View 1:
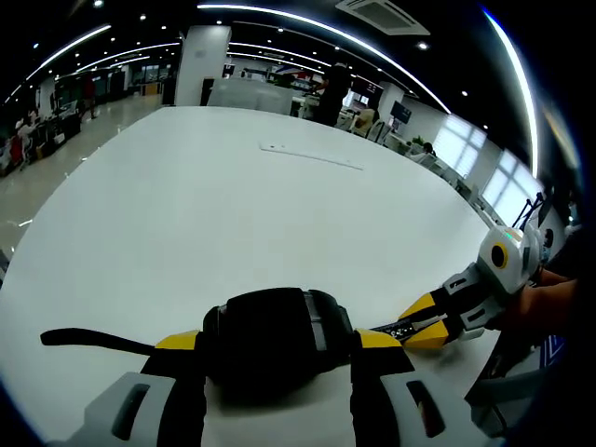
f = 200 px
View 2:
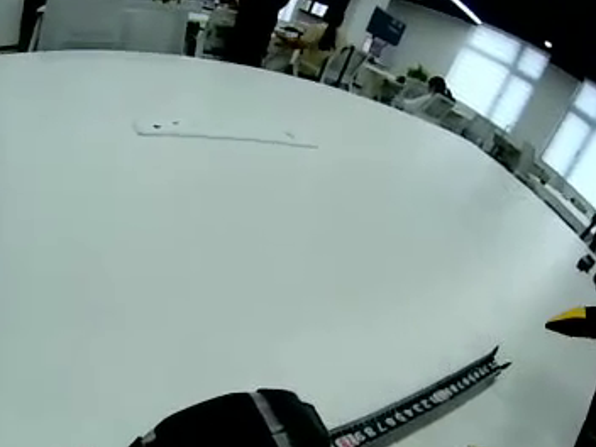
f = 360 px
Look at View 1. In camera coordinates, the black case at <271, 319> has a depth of 7.4 cm.
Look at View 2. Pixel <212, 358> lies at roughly 21.0 cm from the camera.
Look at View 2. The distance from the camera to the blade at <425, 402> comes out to 22.9 cm.
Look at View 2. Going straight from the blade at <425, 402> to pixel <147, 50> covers 116.2 cm.
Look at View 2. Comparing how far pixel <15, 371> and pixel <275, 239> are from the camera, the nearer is pixel <15, 371>.
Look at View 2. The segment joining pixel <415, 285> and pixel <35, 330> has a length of 35.3 cm.
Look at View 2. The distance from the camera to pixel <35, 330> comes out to 17.1 cm.
